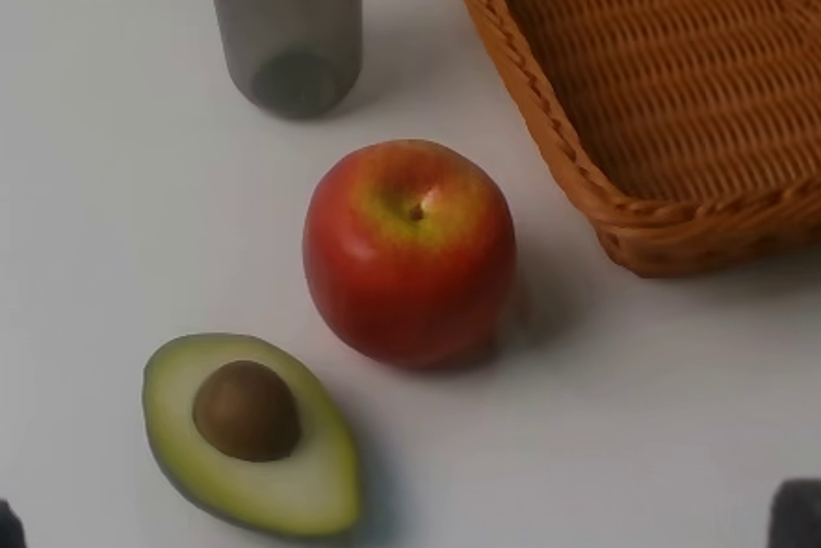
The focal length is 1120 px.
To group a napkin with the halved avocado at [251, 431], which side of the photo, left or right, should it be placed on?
Left.

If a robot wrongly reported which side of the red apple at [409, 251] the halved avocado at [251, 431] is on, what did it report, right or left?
Right.

